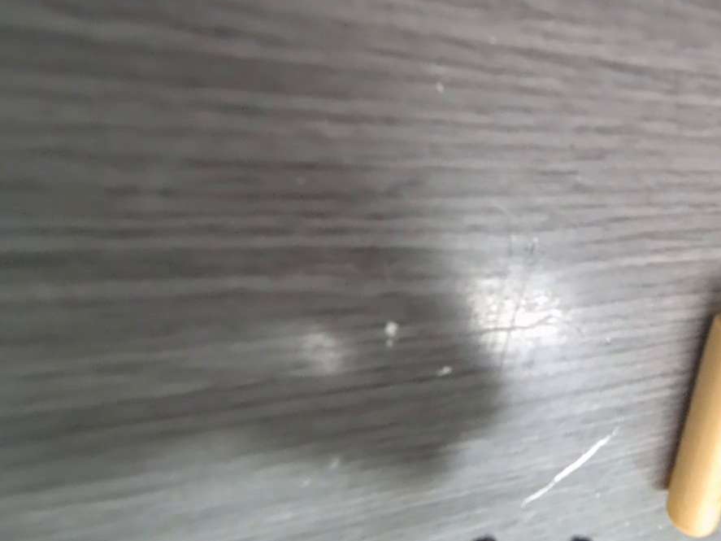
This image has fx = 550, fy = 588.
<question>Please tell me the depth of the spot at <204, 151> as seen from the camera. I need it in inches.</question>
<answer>About 2.6 inches.</answer>
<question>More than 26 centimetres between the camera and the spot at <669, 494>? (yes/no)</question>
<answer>no</answer>
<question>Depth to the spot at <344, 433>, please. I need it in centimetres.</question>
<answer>I'd estimate 9.2 centimetres.</answer>
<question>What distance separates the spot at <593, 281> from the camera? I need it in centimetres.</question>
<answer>Close to 8.5 centimetres.</answer>
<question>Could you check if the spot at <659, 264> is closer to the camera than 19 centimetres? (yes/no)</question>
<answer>yes</answer>
